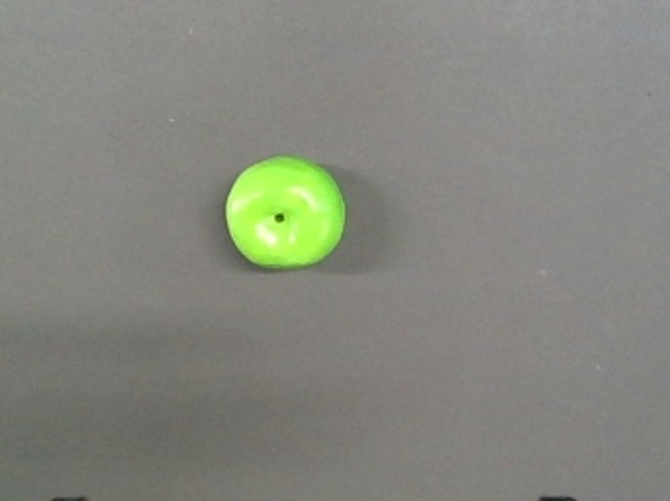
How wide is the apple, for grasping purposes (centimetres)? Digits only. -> 7.7
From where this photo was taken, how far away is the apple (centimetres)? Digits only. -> 48.6
